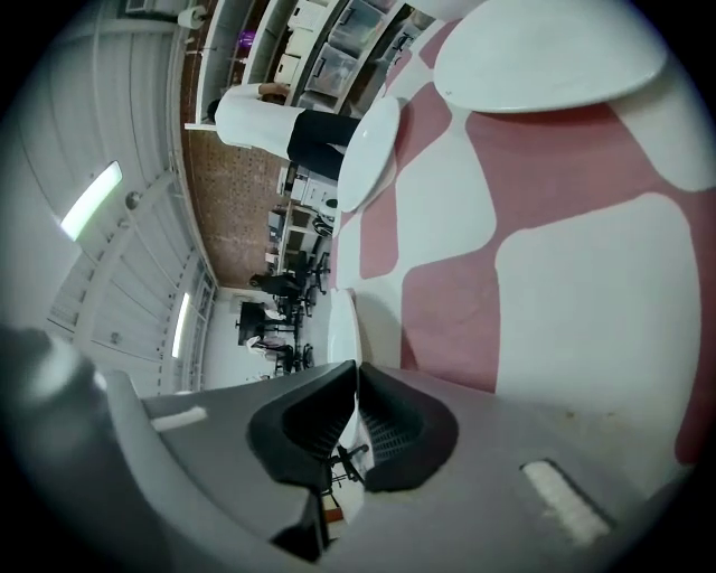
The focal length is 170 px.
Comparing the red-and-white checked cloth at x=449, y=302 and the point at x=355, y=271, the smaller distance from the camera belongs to the red-and-white checked cloth at x=449, y=302.
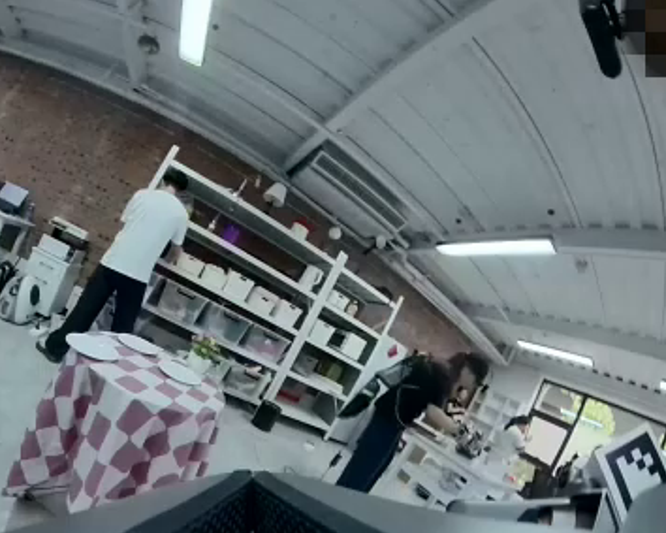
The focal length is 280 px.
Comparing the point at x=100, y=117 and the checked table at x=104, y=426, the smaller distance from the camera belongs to the checked table at x=104, y=426.
